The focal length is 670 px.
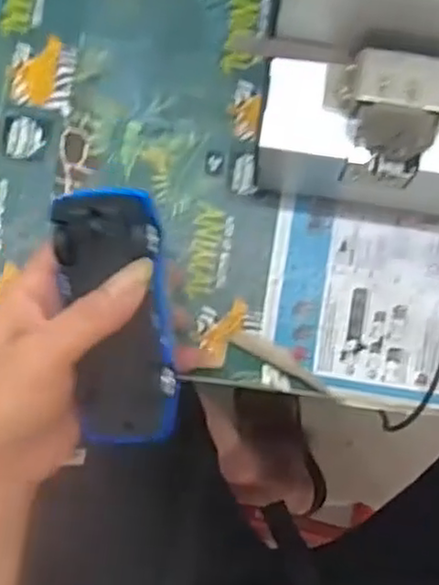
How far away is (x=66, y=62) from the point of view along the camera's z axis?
437 millimetres

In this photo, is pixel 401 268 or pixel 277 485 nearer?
pixel 401 268

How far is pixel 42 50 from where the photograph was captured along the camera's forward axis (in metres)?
0.438

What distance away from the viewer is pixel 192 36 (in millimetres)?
437

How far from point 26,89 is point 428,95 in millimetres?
250

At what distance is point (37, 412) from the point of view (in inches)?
12.64

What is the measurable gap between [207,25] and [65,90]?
99 millimetres

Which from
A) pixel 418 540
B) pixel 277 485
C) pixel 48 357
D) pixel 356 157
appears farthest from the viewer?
pixel 277 485

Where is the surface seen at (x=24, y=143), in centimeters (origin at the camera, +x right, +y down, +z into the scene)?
(-12.0, -9.2, 43.1)

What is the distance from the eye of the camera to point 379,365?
1.333 feet

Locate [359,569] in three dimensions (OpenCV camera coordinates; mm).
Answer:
(118, 232, 550)

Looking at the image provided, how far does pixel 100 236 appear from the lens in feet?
1.085

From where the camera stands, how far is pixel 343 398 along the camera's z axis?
0.397 m

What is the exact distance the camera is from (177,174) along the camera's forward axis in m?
0.424

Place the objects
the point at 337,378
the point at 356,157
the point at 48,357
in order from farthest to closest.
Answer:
the point at 337,378, the point at 356,157, the point at 48,357

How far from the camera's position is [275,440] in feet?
3.370

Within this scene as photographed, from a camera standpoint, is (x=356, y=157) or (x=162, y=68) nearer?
(x=356, y=157)

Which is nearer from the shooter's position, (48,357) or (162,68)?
(48,357)

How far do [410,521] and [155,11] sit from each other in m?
0.485

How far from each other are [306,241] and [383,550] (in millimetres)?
310

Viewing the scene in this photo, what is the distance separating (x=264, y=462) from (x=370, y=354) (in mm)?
631

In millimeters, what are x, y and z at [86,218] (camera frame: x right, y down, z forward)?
(-64, -36, 331)

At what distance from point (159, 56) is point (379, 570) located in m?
0.427
